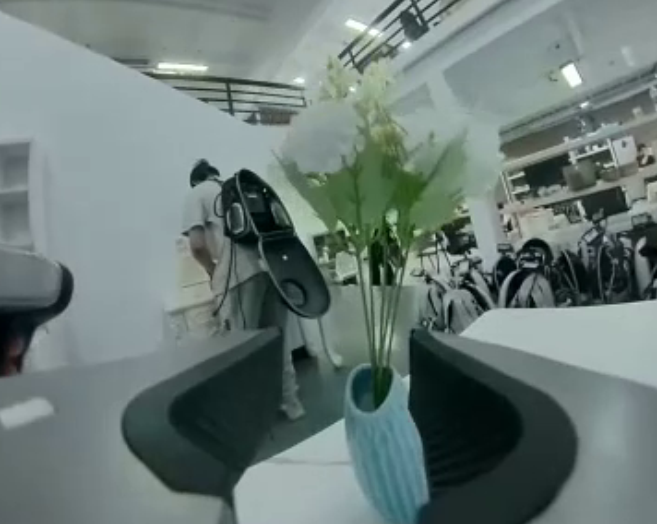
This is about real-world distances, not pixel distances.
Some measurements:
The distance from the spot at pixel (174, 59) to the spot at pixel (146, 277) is 6.2m.
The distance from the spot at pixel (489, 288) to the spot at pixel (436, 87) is 2.1m.
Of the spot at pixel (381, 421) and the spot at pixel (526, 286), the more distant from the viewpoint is the spot at pixel (526, 286).
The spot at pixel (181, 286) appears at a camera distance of 1.8m.
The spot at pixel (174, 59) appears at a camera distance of 5.0m.
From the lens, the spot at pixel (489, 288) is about 2.0m away.
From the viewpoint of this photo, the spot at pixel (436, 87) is 2.4m away.
